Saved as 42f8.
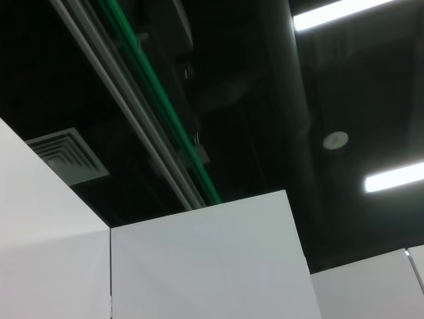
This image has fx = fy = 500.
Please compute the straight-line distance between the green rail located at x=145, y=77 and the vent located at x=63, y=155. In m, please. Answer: 0.82 meters
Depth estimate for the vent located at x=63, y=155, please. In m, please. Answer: 3.38 meters
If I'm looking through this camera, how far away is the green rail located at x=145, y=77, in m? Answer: 3.07 meters
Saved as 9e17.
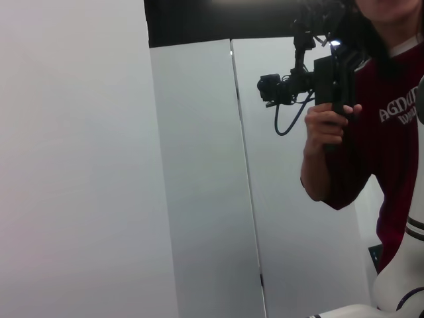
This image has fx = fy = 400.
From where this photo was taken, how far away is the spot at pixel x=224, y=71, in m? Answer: 1.50 meters
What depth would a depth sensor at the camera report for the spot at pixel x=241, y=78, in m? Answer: 1.51 meters
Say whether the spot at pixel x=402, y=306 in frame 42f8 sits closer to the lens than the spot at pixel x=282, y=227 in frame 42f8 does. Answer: No
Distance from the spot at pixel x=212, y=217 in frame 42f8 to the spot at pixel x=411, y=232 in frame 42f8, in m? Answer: 5.06 meters
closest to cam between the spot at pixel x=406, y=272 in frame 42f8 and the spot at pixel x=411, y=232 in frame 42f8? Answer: The spot at pixel x=406, y=272 in frame 42f8
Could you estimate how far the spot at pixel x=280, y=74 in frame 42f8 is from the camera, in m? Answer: 3.43 meters
